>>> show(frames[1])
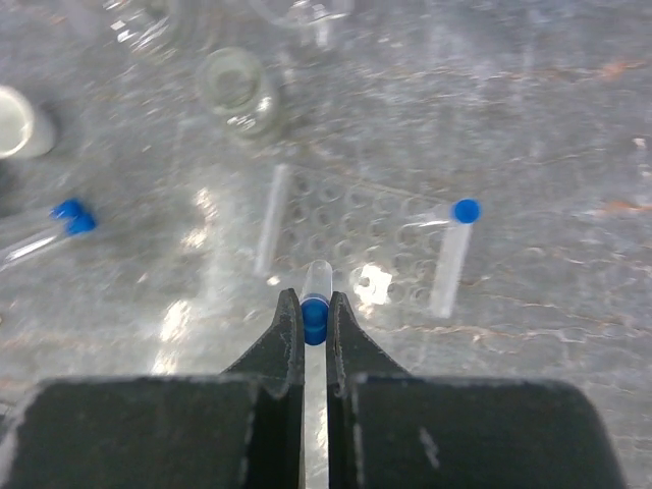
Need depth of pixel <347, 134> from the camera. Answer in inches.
11.5
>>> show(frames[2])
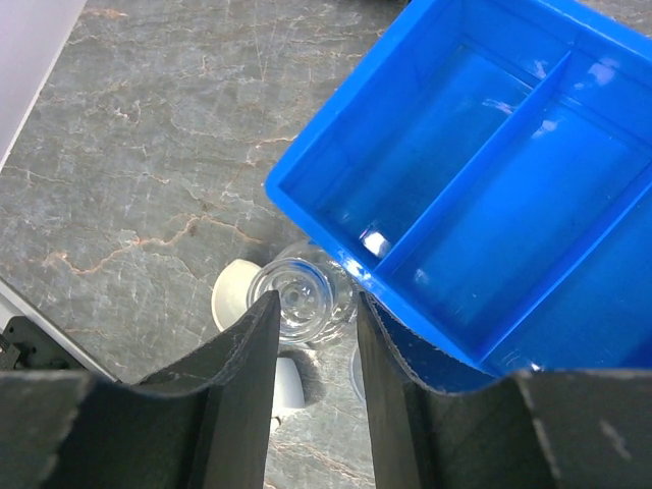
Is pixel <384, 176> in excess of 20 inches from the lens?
no
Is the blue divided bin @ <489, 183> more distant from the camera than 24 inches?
no
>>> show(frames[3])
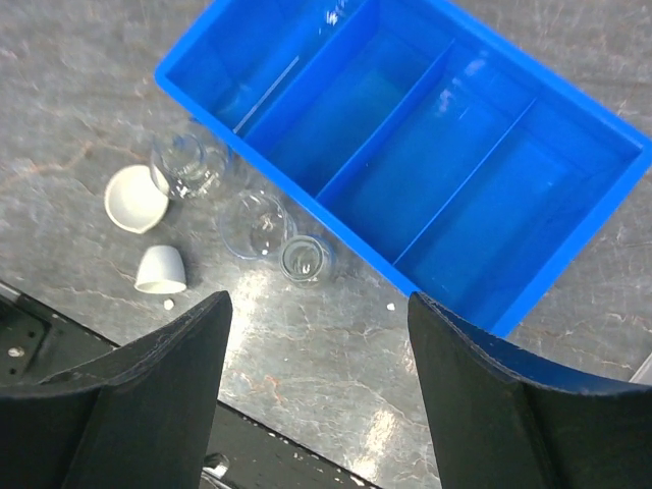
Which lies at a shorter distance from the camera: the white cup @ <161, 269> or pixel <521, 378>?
pixel <521, 378>
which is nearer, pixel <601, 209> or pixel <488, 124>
pixel <601, 209>
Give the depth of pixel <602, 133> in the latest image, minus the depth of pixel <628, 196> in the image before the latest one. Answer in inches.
1.9
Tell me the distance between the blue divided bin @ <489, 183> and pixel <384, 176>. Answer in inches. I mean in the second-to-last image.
3.1
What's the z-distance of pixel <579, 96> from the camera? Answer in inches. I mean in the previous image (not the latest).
11.0
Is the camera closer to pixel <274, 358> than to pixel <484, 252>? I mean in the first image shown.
yes
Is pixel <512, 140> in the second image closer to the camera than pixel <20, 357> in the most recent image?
yes
